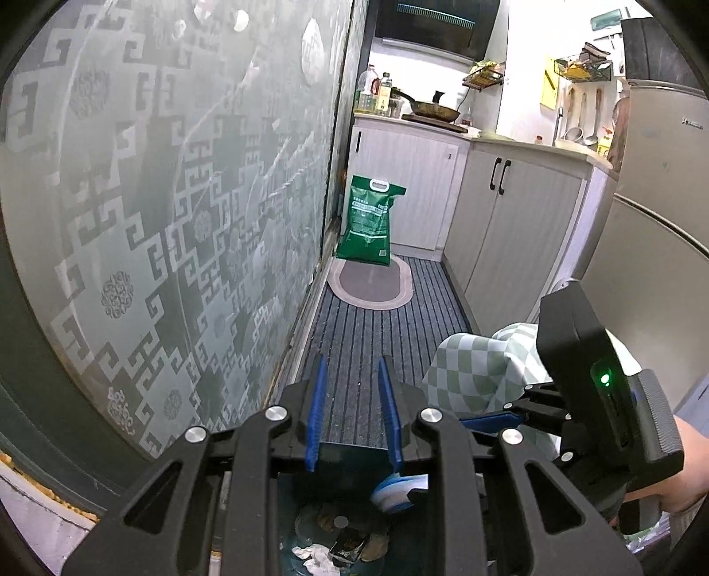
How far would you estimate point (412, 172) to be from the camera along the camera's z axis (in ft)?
4.02

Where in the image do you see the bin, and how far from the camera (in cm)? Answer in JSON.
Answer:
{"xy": [346, 461], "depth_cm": 32.1}

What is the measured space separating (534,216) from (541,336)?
2.389 feet

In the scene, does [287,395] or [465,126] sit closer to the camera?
[287,395]

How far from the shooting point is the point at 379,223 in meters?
1.28

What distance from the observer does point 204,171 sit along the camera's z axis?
18.8 centimetres

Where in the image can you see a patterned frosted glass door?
(155, 200)

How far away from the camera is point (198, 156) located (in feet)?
0.57

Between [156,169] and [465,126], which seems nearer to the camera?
[156,169]

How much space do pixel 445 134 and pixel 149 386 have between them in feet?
4.61

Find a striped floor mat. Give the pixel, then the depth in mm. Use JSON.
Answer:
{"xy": [381, 337], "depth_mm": 916}

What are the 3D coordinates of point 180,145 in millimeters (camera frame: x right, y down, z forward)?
(-124, -107, 147)

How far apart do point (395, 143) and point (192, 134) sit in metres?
1.22

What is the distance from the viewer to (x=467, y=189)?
1146mm

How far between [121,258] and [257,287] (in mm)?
264

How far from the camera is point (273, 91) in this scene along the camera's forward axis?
0.27m

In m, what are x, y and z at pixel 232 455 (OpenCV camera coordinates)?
(-0.034, 0.046, 0.062)

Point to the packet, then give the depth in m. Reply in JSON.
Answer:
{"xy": [399, 490], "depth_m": 0.147}

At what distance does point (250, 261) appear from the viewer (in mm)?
340

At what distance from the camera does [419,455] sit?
2.68 inches

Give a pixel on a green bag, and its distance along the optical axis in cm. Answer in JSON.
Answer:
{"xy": [368, 222], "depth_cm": 127.6}

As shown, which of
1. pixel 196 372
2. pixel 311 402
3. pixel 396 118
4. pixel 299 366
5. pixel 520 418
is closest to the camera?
pixel 311 402
